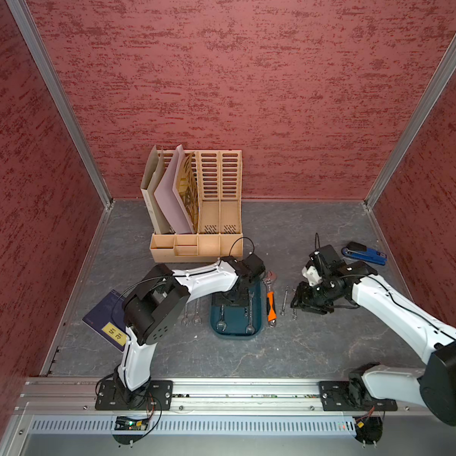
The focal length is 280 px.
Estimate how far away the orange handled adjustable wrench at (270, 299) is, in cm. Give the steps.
True span ≈ 19.3 cm
Opposite edges: (269, 271), (270, 327)
Span in the image = √((270 - 269)² + (327 - 271)²) = 56 px
Depth = focal length × true span / span in the image = 280 × 19.3 / 56 = 96.5 cm
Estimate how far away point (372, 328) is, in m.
0.88
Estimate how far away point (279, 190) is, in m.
1.23
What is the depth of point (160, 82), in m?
0.87
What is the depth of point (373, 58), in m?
0.82
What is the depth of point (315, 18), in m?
0.73
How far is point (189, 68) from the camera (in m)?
0.83
